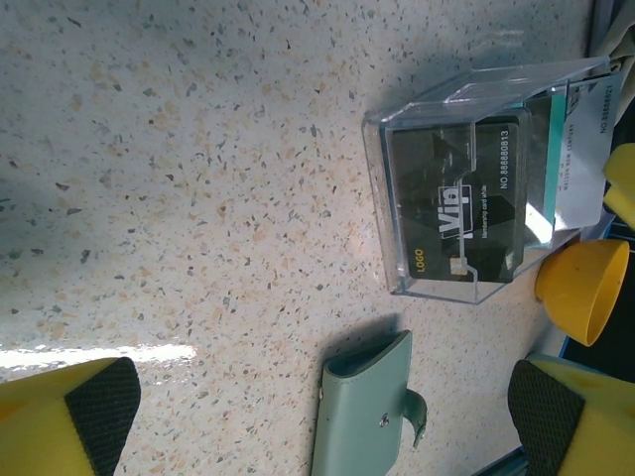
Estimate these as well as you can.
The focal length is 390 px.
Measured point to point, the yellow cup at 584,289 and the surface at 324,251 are 11.8 inches apart.
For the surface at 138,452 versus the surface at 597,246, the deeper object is the surface at 597,246.
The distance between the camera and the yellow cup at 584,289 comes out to 14.0 inches.
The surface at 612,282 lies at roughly 16.2 inches from the camera.
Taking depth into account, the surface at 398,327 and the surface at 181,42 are 7.8 inches apart.
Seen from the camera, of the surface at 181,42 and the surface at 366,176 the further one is the surface at 366,176.
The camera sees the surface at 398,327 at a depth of 9.8 inches.
